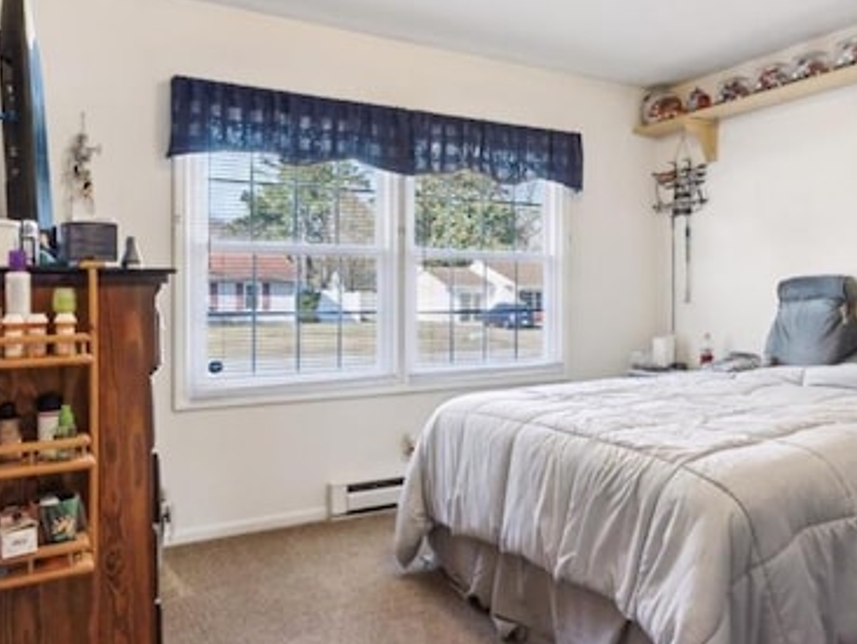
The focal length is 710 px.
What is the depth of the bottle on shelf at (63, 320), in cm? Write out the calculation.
Edge pixels: (64, 286), (64, 355)
True size ≈ 16.2 cm
Size in the image = 355 - 286 = 69 px
Distance = focal length × true size / size in the image = 710 × 16.2 / 69 = 166.7 cm
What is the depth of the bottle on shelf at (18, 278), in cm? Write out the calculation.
Edge pixels: (18, 248), (18, 316)
True size ≈ 15.3 cm
Size in the image = 316 - 248 = 68 px
Distance = focal length × true size / size in the image = 710 × 15.3 / 68 = 159.8 cm
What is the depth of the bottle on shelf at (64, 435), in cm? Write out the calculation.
Edge pixels: (69, 404), (52, 459)
True size ≈ 13.5 cm
Size in the image = √((69 - 52)² + (459 - 404)²) = 58 px
Distance = focal length × true size / size in the image = 710 × 13.5 / 58 = 165.3 cm
